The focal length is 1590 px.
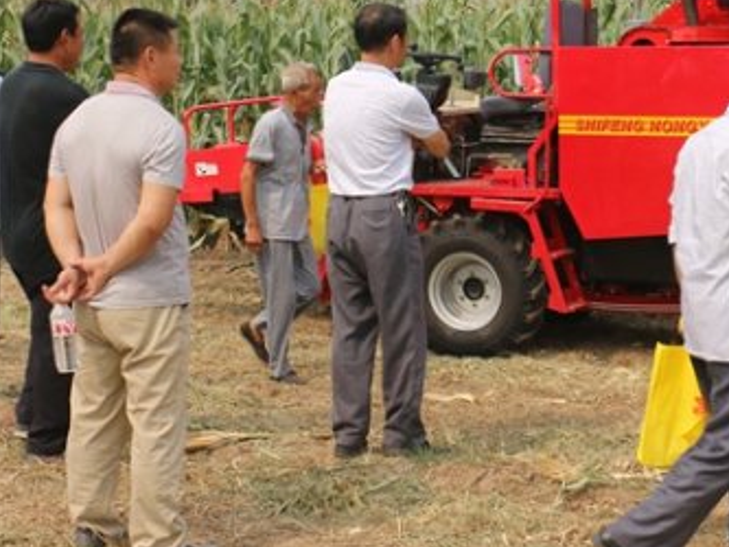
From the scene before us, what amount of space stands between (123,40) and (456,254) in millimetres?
4195

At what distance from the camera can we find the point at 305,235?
7.92m

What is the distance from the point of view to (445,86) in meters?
8.34

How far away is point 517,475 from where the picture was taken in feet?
19.3

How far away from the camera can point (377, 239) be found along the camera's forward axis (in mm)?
6033

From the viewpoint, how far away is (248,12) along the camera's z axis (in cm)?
1270

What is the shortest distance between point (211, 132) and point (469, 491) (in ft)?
23.0

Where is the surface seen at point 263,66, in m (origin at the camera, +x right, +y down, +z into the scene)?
(-0.80, -1.64, 12.55)

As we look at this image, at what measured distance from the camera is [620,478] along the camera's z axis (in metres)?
5.82

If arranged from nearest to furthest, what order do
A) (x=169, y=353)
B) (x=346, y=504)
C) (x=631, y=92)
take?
1. (x=169, y=353)
2. (x=346, y=504)
3. (x=631, y=92)

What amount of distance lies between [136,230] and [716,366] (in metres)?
1.70

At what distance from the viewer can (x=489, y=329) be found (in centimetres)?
863

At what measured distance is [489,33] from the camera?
11678mm

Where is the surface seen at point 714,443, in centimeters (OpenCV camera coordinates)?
(100, 48, 454)

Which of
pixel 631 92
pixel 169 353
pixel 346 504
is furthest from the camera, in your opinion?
pixel 631 92

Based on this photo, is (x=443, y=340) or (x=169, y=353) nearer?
(x=169, y=353)

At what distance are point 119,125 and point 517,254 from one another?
4.24 meters

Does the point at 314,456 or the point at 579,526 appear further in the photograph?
the point at 314,456

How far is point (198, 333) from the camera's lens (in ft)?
30.8

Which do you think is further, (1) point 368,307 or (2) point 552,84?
(2) point 552,84

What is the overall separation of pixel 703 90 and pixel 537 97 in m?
1.27

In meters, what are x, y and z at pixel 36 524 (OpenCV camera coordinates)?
(-1.10, 0.84, 5.43)

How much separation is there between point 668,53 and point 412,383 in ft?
8.54
